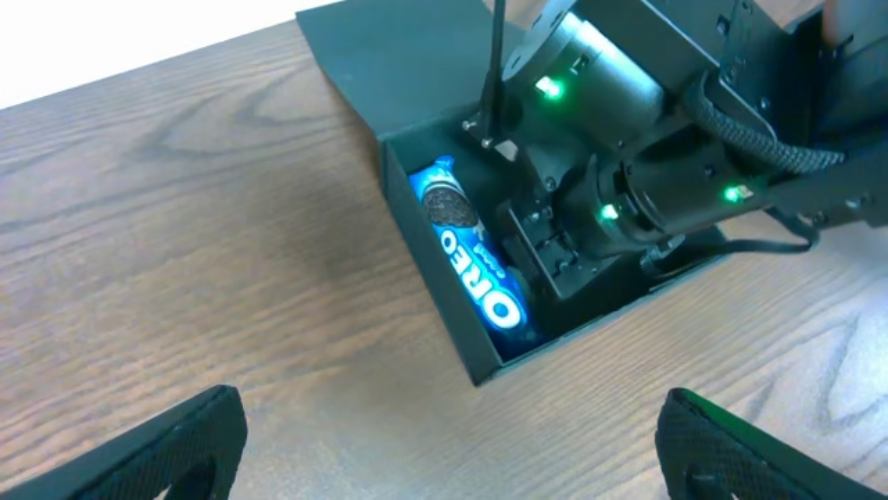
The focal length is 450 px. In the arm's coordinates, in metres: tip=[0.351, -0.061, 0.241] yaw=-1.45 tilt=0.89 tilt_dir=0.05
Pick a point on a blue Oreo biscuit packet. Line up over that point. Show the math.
Blue Oreo biscuit packet: at (491, 285)
Spot straight below the gripper: (413, 444)
Error right in the image ≈ 0.051 m
Error up in the image ≈ 0.106 m
Image right, in the arm's axes = (cos(yaw), sin(yaw)) = (cos(-1.45), sin(-1.45)) = (0.121, -0.993)
Image up, in the arm's axes = (-sin(yaw), cos(yaw)) = (0.993, 0.121)
Move = error right · image right + error up · image up = 0.051 · (0.121, -0.993) + 0.106 · (0.993, 0.121) = (0.111, -0.038) m
Goal = tip + move = (0.351, -0.061) + (0.111, -0.038) = (0.462, -0.099) m
Length of the move = √(0.111² + (-0.038)²) = 0.117 m
Lined up to begin with (within 0.02 m)? 0.117 ≥ 0.02, so no
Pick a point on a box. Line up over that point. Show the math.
Box: at (403, 49)
Spot straight below the gripper: (413, 444)
Error right in the image ≈ -0.026 m
Error up in the image ≈ 0.372 m
Image right, in the arm's axes = (cos(yaw), sin(yaw)) = (cos(-1.45), sin(-1.45)) = (0.121, -0.993)
Image up, in the arm's axes = (-sin(yaw), cos(yaw)) = (0.993, 0.121)
Move = error right · image right + error up · image up = -0.026 · (0.121, -0.993) + 0.372 · (0.993, 0.121) = (0.366, 0.071) m
Goal = tip + move = (0.351, -0.061) + (0.366, 0.071) = (0.717, 0.010) m
Length of the move = √(0.366² + 0.071²) = 0.373 m
Lined up to begin with (within 0.02 m)? 0.373 ≥ 0.02, so no
